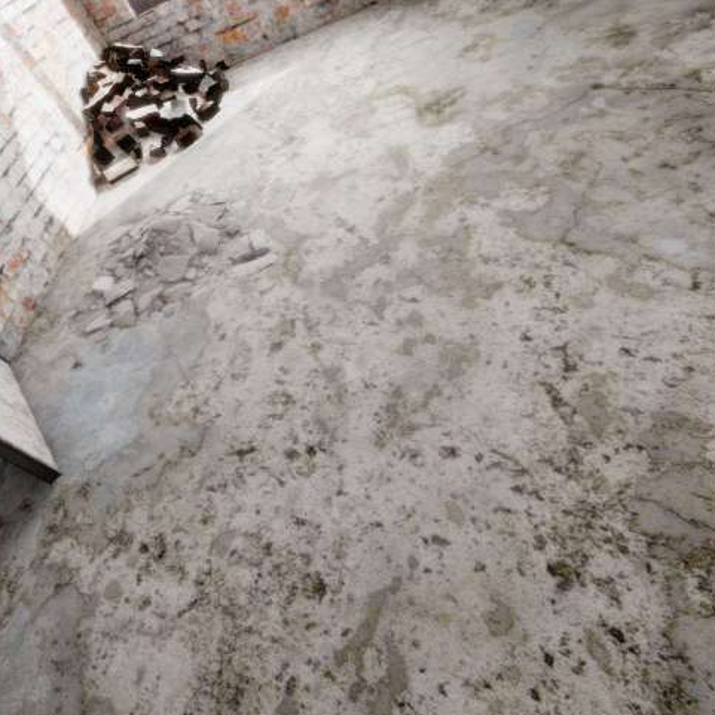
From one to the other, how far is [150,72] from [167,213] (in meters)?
2.40

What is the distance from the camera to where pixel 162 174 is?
3.89 metres

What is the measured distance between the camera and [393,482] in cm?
159

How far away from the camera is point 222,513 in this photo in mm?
1718

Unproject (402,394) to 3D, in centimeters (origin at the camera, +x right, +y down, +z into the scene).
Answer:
(17, 14, 180)

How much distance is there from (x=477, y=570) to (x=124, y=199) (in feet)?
12.6

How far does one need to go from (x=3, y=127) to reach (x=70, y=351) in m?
1.86

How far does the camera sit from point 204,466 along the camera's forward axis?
1.88 meters

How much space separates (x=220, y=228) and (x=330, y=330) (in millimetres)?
1296

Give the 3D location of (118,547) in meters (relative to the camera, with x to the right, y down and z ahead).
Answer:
(-0.91, 0.72, 1.76)

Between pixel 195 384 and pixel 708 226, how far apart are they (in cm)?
220

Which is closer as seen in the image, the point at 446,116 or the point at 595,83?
the point at 595,83

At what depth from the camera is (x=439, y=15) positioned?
4098 mm

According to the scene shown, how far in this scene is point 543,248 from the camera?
80.6 inches

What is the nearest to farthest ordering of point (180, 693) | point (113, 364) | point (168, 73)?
point (180, 693) < point (113, 364) < point (168, 73)

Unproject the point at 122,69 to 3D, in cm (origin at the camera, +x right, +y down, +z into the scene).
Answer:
(-225, -275, 455)

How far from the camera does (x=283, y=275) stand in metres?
2.51

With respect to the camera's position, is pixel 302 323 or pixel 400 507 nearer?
pixel 400 507

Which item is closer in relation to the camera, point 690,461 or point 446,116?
point 690,461

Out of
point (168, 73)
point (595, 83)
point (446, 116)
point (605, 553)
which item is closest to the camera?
point (605, 553)

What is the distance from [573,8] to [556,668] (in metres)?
3.98

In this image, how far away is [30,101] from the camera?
360 centimetres

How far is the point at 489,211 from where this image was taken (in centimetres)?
231
